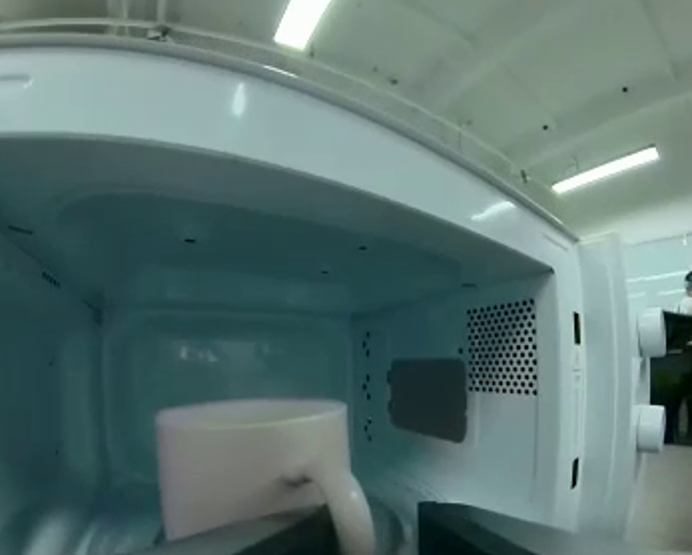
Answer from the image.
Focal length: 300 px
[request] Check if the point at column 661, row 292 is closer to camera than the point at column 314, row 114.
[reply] No.
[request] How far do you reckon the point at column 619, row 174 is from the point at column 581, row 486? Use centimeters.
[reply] Just about 495.4 cm.
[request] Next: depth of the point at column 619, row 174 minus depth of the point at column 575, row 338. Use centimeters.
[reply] Roughly 306.9 cm farther from the camera.
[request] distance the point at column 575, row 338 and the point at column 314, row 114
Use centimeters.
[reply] About 19.8 cm, straight-line.
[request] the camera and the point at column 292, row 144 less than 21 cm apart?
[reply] Yes.
